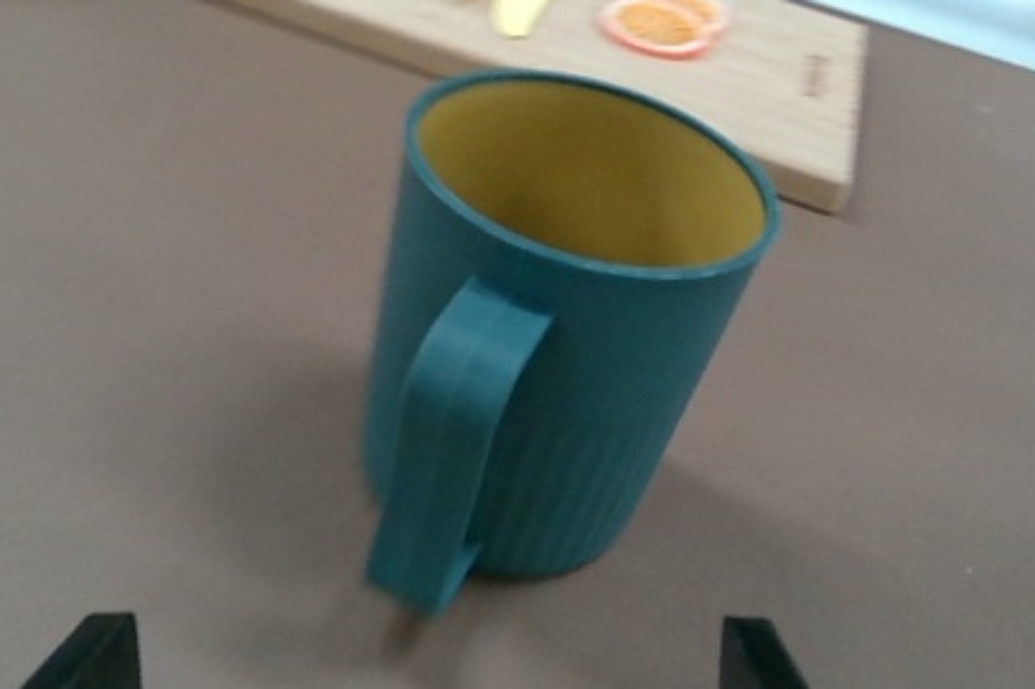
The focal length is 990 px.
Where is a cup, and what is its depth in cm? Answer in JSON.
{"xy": [573, 336], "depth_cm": 18.8}
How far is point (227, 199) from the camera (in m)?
0.34
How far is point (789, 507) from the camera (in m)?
0.28
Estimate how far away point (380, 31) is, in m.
0.46
